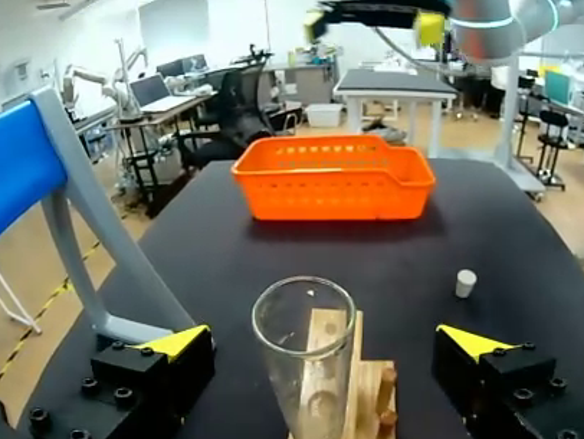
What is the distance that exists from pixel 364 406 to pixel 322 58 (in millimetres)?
3992

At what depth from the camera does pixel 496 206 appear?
1.434ft

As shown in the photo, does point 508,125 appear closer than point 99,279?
No

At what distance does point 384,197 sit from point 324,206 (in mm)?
88

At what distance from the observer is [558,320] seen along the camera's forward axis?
0.232 meters

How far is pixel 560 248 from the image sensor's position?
0.326 metres

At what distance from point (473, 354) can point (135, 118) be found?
2.141m

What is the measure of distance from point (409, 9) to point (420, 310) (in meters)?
0.312

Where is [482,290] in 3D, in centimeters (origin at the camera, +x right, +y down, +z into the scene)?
(22.0, 8.4, 30.0)

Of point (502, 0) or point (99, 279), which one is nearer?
point (502, 0)

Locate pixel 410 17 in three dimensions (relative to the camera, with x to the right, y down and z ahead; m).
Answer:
(0.114, -0.204, 0.242)

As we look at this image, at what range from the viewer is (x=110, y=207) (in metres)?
0.200

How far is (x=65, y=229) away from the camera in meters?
0.221

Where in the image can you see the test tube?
(304, 377)

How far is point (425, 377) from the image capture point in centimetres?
22.8

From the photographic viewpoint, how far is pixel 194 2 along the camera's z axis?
14.405 ft

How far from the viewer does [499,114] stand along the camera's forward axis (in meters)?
3.781
